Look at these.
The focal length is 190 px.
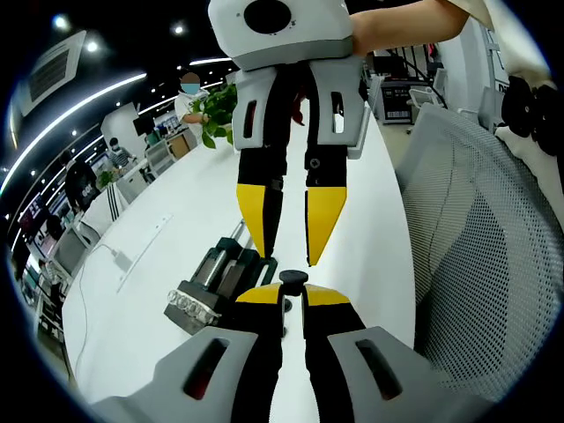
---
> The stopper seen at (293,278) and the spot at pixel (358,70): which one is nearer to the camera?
The closer one is the spot at pixel (358,70).
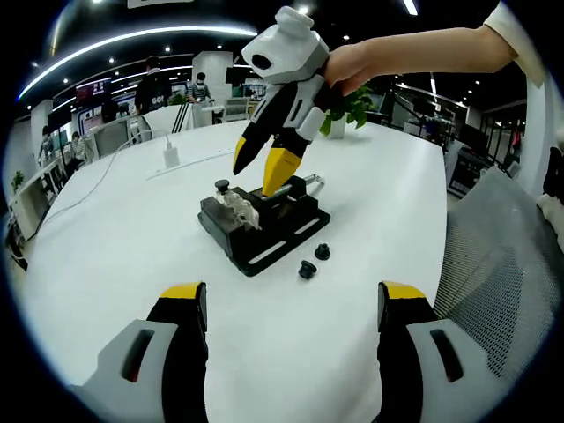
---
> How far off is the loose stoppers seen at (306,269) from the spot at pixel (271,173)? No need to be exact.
Roughly 4 in.
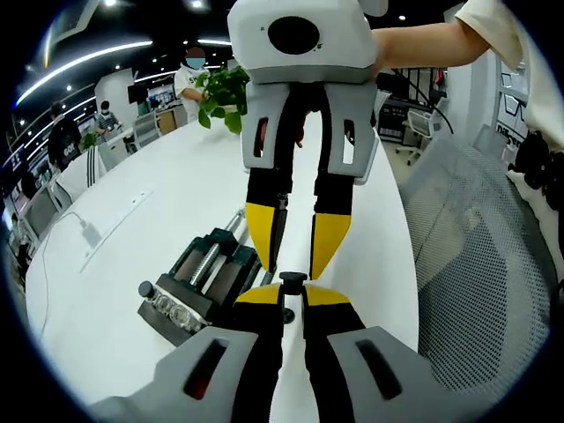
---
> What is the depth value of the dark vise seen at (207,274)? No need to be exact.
The dark vise seen at (207,274) sits about 7 in away.
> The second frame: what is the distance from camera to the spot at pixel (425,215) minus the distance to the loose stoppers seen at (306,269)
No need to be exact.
The spot at pixel (425,215) is 5 in farther back.
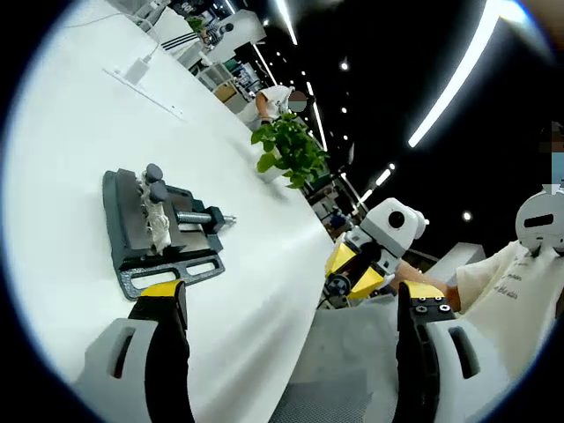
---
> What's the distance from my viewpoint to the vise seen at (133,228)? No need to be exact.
Somewhere near 4 in.
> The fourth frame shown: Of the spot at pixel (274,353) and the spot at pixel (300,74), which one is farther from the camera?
the spot at pixel (300,74)
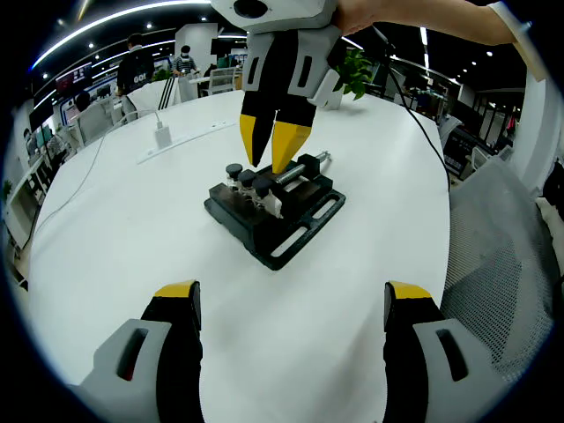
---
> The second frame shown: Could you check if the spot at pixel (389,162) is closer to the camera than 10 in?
no
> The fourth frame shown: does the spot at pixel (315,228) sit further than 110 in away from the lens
no
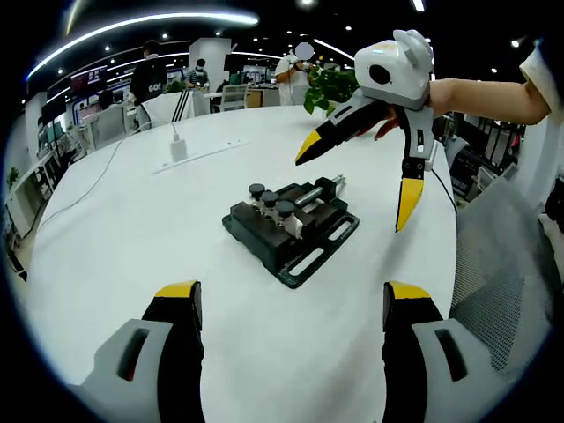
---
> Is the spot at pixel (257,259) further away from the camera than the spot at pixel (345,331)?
yes
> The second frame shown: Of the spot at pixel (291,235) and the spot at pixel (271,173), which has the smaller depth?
It looks like the spot at pixel (271,173) is nearer.
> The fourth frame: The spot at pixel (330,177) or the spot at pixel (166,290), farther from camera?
The spot at pixel (330,177) is the more distant one.
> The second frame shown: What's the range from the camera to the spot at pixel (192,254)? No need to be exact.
The spot at pixel (192,254) sits about 8 in away.
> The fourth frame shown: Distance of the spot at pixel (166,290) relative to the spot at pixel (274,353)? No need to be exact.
Straight line: 8 in.
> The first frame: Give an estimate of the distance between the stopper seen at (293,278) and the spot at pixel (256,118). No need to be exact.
About 4 in.
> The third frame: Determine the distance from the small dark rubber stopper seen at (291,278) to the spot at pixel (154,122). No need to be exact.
Straight line: 136 in.
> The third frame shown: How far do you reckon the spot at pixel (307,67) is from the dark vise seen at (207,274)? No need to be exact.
8 in
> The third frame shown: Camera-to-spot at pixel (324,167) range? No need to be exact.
Estimated at 4 in.
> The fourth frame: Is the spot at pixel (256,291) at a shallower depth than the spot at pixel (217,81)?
yes
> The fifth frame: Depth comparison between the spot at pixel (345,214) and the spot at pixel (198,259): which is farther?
The spot at pixel (345,214) is deeper.
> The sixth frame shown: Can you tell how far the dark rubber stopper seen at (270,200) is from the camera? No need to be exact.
Roughly 7 in from the viewpoint.
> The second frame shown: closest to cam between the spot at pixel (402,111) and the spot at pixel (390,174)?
I'd say the spot at pixel (390,174).
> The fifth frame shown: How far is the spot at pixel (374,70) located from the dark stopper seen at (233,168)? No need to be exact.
roughly 82 in
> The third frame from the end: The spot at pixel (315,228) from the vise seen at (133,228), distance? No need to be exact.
My estimate is 48 in.
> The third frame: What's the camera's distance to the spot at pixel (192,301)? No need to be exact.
About 6 in.
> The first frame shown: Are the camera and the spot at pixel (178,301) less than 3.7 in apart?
no
